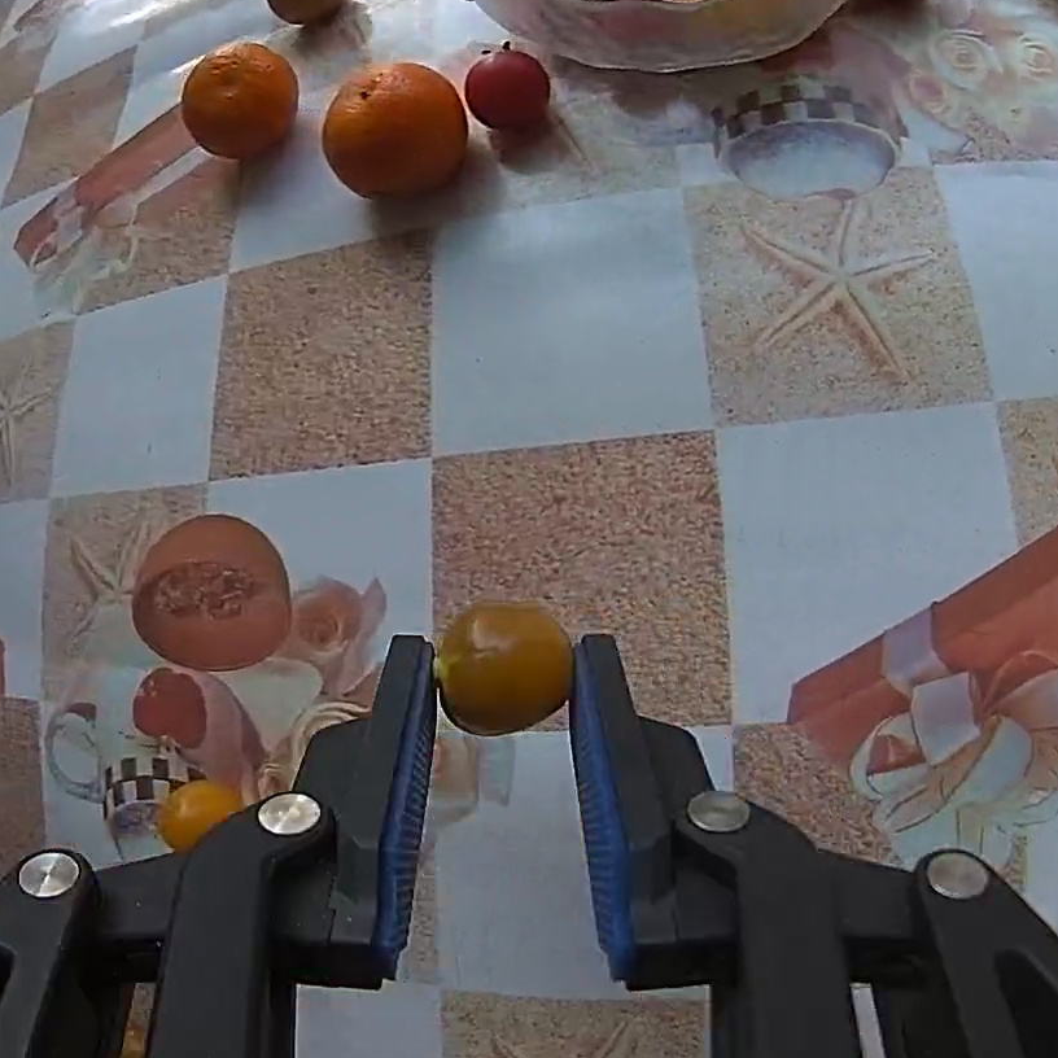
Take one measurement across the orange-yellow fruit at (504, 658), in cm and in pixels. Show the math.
Real size ≈ 2.0 cm
Edge pixels: (504, 602), (504, 735)
Size in pixels = 735 - 602 = 133 px
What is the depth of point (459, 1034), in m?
0.153
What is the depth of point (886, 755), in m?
0.144
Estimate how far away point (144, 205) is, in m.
0.245
